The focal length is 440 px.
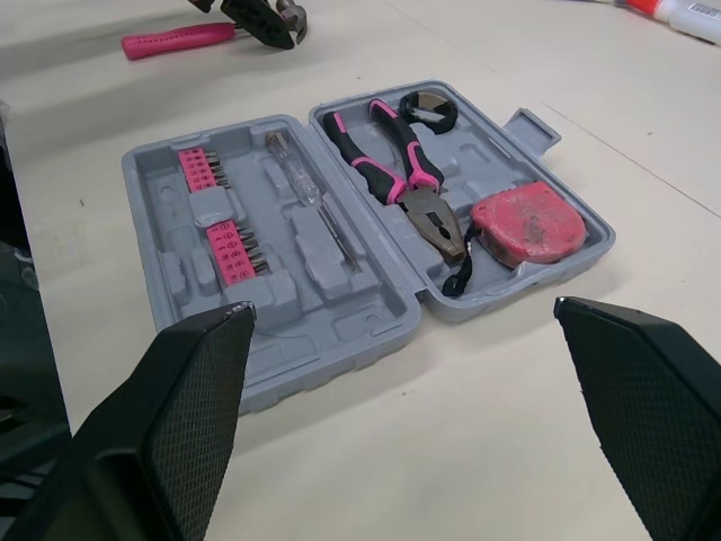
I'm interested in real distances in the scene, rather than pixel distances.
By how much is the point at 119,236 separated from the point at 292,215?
0.108m

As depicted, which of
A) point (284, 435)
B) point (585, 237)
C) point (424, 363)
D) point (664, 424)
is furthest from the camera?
point (585, 237)

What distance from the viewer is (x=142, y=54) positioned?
416 millimetres

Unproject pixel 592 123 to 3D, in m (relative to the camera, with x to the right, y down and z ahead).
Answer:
(0.189, -0.124, 0.367)

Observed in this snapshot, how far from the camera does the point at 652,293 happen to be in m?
0.246

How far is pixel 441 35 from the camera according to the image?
1.575ft

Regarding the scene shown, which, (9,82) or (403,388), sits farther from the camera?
(9,82)

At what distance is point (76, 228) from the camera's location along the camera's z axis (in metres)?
0.273

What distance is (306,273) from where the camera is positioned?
0.792 ft

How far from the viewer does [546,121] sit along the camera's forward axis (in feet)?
1.206

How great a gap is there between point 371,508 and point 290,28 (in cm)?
44.3

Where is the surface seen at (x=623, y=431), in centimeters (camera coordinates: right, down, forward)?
(4.5, 2.8, 7.7)

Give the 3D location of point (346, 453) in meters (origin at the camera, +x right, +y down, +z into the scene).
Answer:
(-0.008, 0.078, 0.187)

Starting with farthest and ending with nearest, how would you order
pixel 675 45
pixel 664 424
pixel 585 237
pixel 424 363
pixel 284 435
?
1. pixel 675 45
2. pixel 585 237
3. pixel 424 363
4. pixel 284 435
5. pixel 664 424

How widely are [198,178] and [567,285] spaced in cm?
23.4

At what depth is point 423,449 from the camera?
0.190 metres

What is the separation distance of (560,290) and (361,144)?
0.557ft

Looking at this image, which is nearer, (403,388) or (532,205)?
(403,388)

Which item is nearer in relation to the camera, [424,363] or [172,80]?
[424,363]

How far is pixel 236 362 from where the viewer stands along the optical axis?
9.1cm

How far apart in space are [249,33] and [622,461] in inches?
20.17

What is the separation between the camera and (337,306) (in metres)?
0.229

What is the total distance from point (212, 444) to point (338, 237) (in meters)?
0.190
